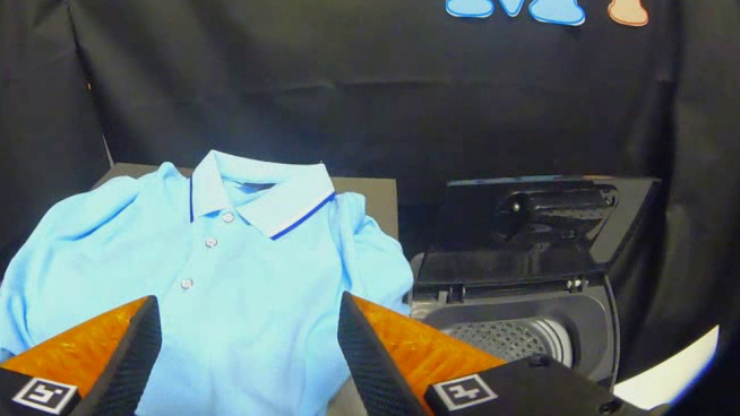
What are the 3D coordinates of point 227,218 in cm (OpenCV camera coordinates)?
(-12.0, 1.3, 29.7)

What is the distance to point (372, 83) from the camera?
805 millimetres

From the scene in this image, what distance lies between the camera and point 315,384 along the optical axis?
0.199m

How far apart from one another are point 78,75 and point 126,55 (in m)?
0.128

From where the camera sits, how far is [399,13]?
0.706 m

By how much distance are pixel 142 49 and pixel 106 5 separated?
148 millimetres

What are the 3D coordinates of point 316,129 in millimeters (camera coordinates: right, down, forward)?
(-128, -219, 863)

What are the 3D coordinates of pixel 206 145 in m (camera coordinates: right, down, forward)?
(-0.393, -0.171, 0.805)

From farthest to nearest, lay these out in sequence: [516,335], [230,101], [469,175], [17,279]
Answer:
[469,175], [230,101], [516,335], [17,279]

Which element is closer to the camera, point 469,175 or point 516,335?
point 516,335

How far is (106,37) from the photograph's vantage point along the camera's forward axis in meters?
0.536

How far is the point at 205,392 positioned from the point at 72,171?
2.477 ft

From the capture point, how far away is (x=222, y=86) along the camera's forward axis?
72.8 centimetres

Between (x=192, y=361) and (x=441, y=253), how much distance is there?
0.444 meters

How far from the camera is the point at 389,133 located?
2.920ft

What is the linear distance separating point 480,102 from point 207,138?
681 millimetres

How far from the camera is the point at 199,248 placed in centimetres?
26.5

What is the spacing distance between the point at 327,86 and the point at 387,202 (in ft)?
1.716

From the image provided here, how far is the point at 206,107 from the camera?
0.744m

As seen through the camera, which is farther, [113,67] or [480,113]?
[480,113]

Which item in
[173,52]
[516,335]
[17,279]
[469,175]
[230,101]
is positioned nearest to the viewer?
[17,279]

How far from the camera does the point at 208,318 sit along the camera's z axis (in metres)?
0.213

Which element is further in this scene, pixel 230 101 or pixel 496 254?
pixel 230 101
